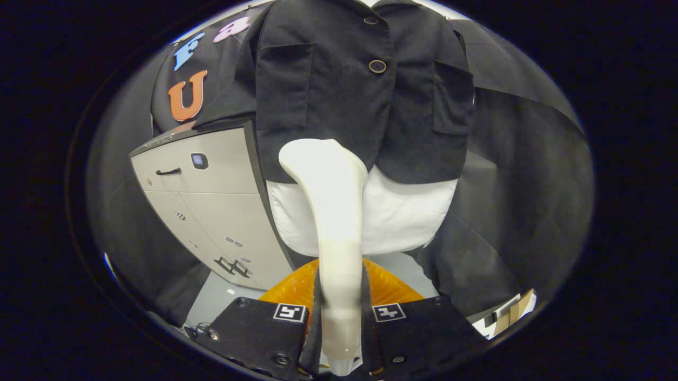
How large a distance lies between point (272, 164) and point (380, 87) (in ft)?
0.632

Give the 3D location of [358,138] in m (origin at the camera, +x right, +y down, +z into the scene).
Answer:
(0.020, -0.084, 0.219)

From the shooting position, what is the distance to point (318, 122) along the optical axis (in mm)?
202

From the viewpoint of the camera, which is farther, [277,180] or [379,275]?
[277,180]

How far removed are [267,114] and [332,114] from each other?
0.086 metres

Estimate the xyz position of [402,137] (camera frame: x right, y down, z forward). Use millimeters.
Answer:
(84, -91, 221)

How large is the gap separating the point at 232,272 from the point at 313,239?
65.9 centimetres

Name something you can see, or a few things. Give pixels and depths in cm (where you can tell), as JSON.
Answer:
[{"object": "grey cabinet", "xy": [211, 206], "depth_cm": 30.1}, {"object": "white form", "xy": [403, 219], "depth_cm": 29.6}, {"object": "white garment steamer", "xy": [330, 211]}, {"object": "black jacket", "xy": [365, 95], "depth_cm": 18.7}]

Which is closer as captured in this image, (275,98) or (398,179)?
(275,98)

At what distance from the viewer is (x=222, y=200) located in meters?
0.293

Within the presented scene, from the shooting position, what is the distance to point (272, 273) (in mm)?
588

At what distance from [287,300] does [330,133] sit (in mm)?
212

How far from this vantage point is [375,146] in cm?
22.8

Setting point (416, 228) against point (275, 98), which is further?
point (416, 228)

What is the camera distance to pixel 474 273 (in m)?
0.623

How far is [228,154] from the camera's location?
0.749 ft

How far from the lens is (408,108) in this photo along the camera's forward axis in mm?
198

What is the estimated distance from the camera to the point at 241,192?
0.286m
